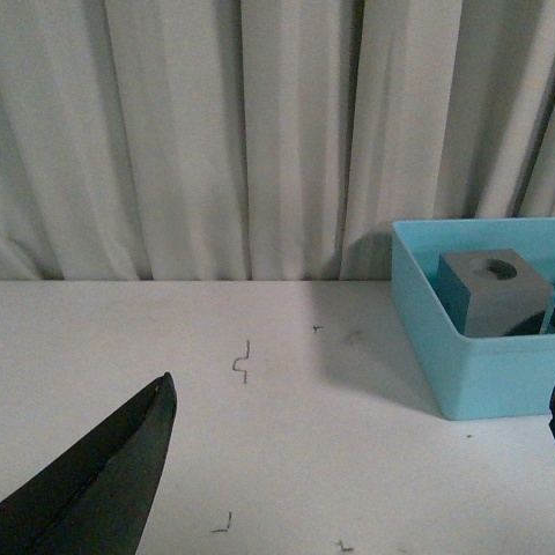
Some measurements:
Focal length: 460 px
Question: What lateral offset do the fingertips have to make up to be aligned with the blue box seen at (x=482, y=376)?
[A] left 14 cm [B] right 14 cm
Answer: B

Question: What's the distance to the blue box seen at (x=482, y=376) from the camera position?
[A] 83 cm [B] 173 cm [C] 39 cm [D] 363 cm
Answer: C

